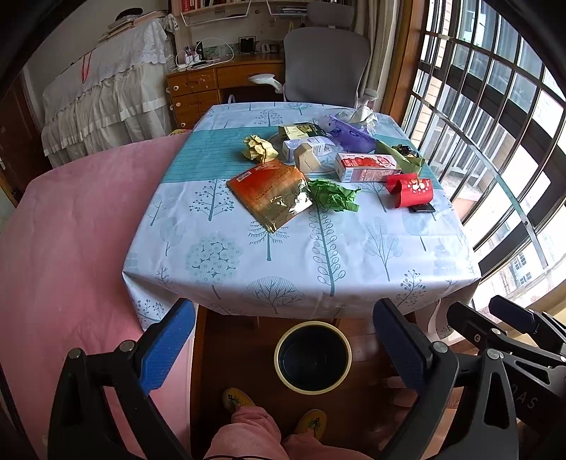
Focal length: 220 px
> Say the depth of the spot at pixel (268,132). Roughly is fine. Tell me briefly.
That's 52 centimeters.
> whats closer to the camera the spot at pixel (207,122) or the spot at pixel (323,310)
Tell me briefly.
The spot at pixel (323,310), I think.
> I'd like the distance from the camera to the spot at pixel (104,153). Roughly is fine. Tell me briefly.
Maybe 76 centimeters.
> Give me the range from the camera to the spot at pixel (179,231). Roughly is fine. Tell me briefly.
34 centimeters or so.
> Find out if the spot at pixel (177,205) is farther than 30 centimeters from the camera
(yes/no)
Yes.
> Find the distance between the spot at pixel (293,195) and the camera. Roughly is fine. Tell me briefly.
The spot at pixel (293,195) sits about 36 centimeters away.
